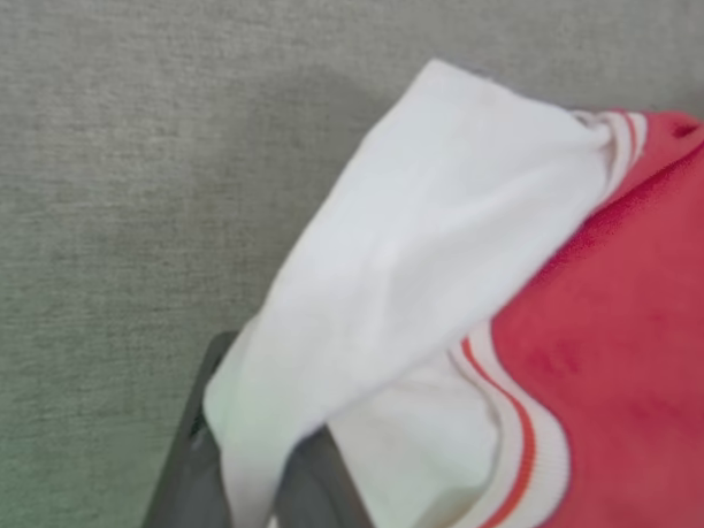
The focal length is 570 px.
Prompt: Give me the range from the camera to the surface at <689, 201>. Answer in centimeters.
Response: 17.6 centimeters, roughly.

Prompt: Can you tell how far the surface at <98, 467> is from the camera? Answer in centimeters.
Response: About 11.4 centimeters from the camera.

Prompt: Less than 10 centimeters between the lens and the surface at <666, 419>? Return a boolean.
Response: false

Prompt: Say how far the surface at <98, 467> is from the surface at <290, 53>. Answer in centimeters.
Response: Roughly 11.3 centimeters.

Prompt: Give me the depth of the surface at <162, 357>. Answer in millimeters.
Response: Around 124 millimeters.

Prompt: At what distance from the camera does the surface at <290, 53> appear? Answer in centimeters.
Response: It's about 15.2 centimeters away.

